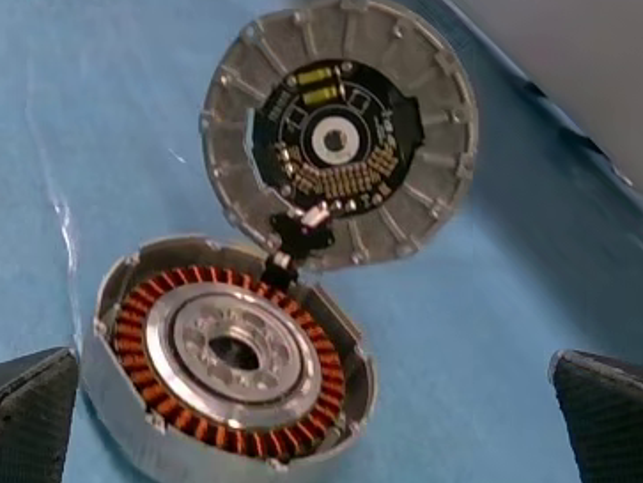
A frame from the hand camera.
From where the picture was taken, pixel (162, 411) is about 7.5 inches away.
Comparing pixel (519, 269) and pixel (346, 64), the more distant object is pixel (519, 269).
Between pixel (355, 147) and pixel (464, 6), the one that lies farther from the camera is pixel (464, 6).
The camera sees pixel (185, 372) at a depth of 8.1 inches.
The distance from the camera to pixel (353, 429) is 8.5 inches.
